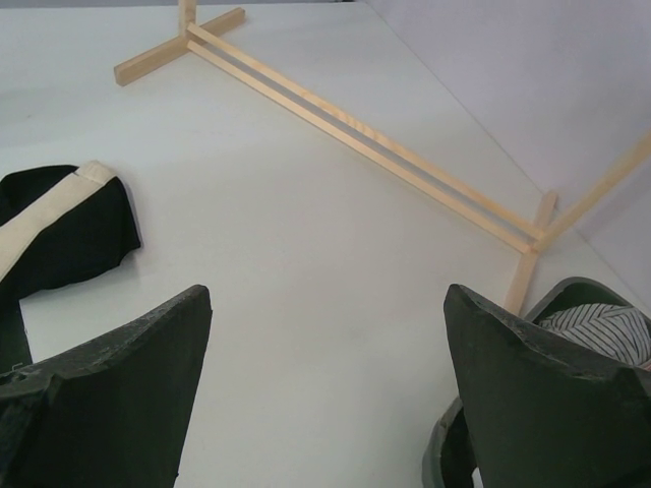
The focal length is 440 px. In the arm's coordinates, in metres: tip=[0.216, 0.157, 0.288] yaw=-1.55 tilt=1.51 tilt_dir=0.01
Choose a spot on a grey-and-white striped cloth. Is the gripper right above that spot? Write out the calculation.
Grey-and-white striped cloth: pixel (606, 327)
Going straight down, the gripper lands at: (262, 450)
Gap right in the image ≈ 0.313 m
Gap up in the image ≈ 0.104 m
Image right, in the arm's axes = (cos(yaw), sin(yaw)) = (cos(-1.55), sin(-1.55)) = (0.021, -1.000)
Image up, in the arm's axes = (-sin(yaw), cos(yaw)) = (1.000, 0.021)
Move = gap right * image right + gap up * image up = 0.313 * (0.021, -1.000) + 0.104 * (1.000, 0.021) = (0.111, -0.311) m
Target = tip + move = (0.216, 0.157) + (0.111, -0.311) = (0.327, -0.154) m
Distance to move = sqrt(0.111^2 + (-0.311)^2) = 0.330 m
Lined up (within 0.02 m)? 0.330 >= 0.02, so no
